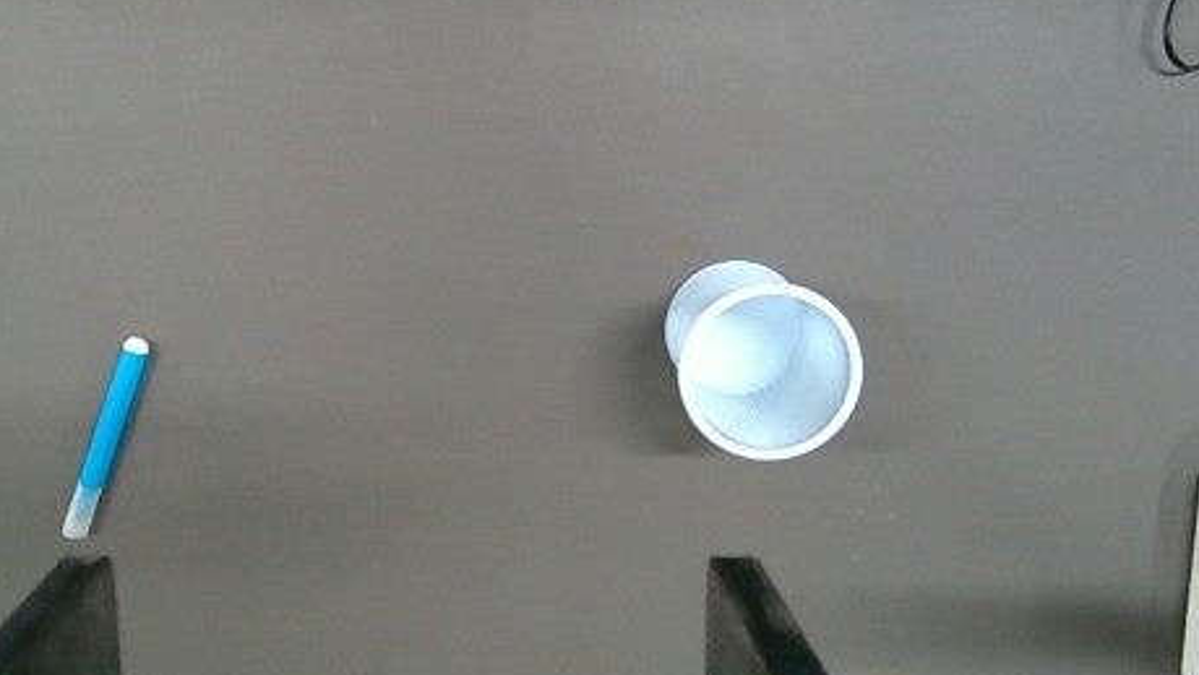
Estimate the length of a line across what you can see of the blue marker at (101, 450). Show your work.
Actual size ≈ 13.8 cm
Edges: (73, 537), (140, 336)
Size in pixels = √((140 − 73)² + (537 − 336)²) = 212 px
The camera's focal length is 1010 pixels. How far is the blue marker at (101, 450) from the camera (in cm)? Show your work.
Distance = focal length × actual size / size in pixels = 1010 × 13.8 / 212 = 65.7 cm
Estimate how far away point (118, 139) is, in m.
0.601
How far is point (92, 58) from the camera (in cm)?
59.6
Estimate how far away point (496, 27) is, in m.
0.581
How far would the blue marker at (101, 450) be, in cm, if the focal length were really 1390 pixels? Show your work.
Distance = focal length × actual size / size in pixels = 1390 × 13.8 / 212 = 90.5 cm
